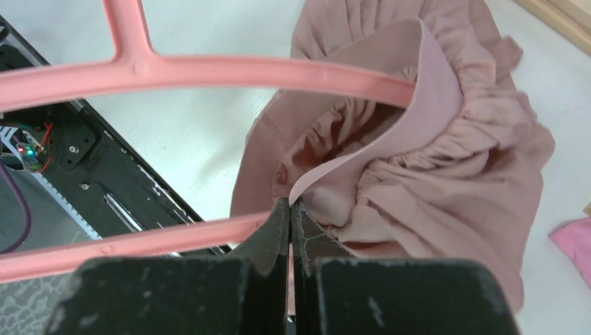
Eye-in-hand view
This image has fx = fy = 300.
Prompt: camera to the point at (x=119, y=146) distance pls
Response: 16.3 inches

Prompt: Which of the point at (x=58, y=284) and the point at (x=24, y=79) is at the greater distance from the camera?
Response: the point at (x=58, y=284)

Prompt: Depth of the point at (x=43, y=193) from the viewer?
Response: 17.0 inches

